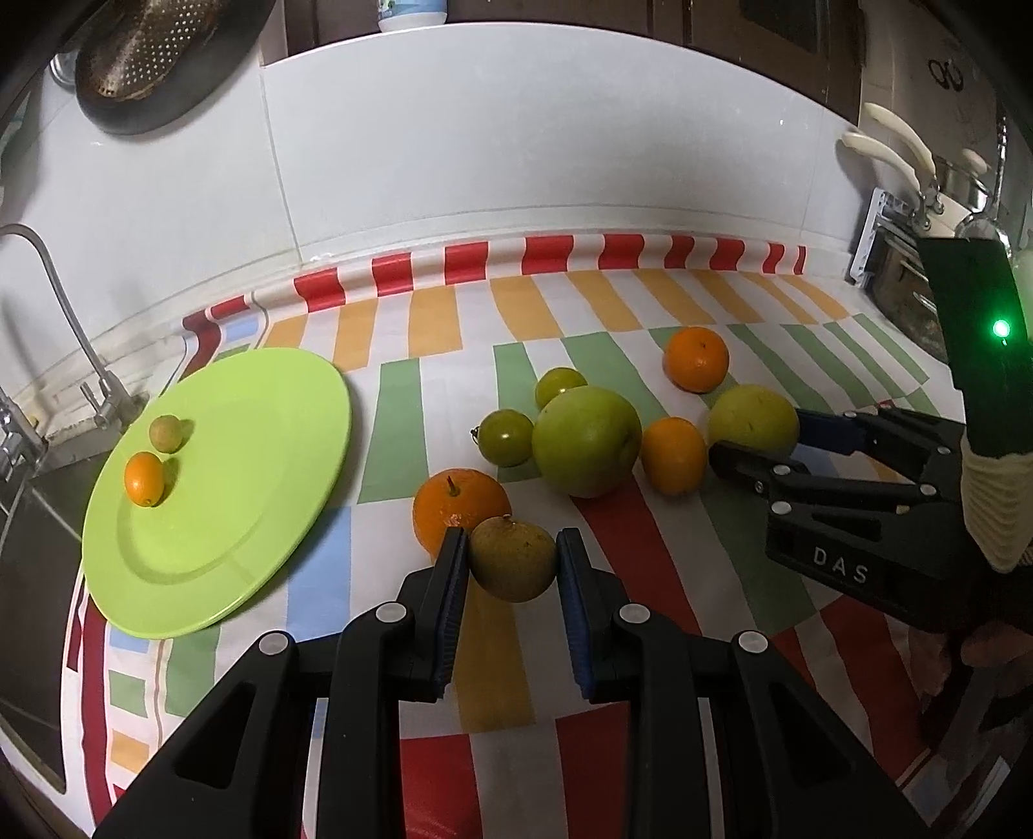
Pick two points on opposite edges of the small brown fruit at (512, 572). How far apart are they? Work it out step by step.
Real size ≈ 2.5 cm
Endpoints: (512, 519), (512, 602)
Size in the image = 602 − 519 = 83 px
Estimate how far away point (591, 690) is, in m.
0.064
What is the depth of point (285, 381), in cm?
23.5
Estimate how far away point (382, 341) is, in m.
0.280
